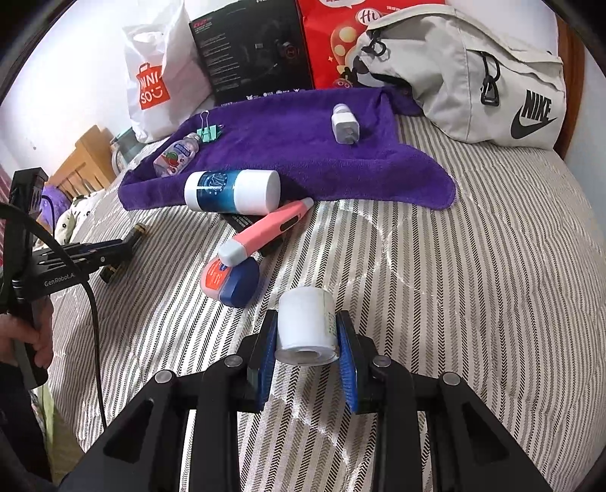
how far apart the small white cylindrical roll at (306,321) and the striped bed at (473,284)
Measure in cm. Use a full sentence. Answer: distance from the small white cylindrical roll at (306,321) to the striped bed at (473,284) is roughly 11.6 centimeters
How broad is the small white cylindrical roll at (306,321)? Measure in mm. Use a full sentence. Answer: The real width of the small white cylindrical roll at (306,321) is roughly 27 millimeters.
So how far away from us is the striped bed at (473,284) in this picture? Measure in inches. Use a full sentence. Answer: From where the picture was taken, the striped bed at (473,284) is about 5.0 inches away.
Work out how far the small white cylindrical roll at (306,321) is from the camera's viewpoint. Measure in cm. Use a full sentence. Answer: The small white cylindrical roll at (306,321) lies at roughly 9.8 centimeters from the camera.
